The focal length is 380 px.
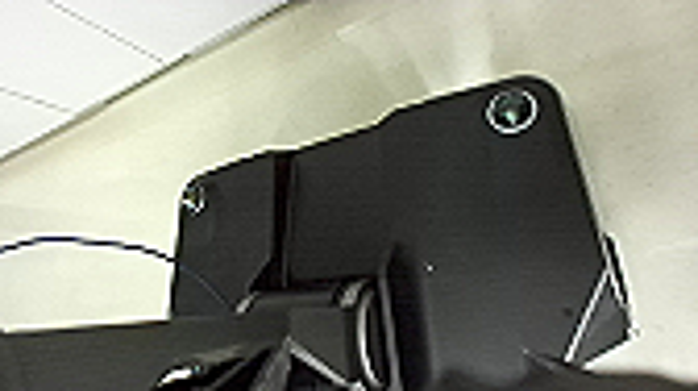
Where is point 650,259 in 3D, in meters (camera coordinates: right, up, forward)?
(0.470, -0.101, 0.583)

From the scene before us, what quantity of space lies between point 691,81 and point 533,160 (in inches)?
16.00

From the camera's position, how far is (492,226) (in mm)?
438

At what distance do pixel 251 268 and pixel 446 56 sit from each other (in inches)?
23.16

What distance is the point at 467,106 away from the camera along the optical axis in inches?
18.82

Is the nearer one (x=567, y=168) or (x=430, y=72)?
(x=567, y=168)

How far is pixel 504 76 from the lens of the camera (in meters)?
0.743

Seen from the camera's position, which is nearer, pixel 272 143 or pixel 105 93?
pixel 272 143

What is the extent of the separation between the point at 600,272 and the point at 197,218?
605mm

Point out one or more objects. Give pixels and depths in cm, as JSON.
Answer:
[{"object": "white panel", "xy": [93, 51], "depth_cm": 102.2}]

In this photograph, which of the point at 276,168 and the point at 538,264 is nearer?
the point at 538,264

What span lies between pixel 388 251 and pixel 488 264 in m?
0.118

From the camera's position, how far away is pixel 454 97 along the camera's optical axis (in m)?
0.488

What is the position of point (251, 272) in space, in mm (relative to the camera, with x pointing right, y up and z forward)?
(-150, -120, 584)

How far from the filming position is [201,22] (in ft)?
3.129

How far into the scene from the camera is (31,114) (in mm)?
1301

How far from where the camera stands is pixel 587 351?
38.0 centimetres

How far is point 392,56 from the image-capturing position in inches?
33.68
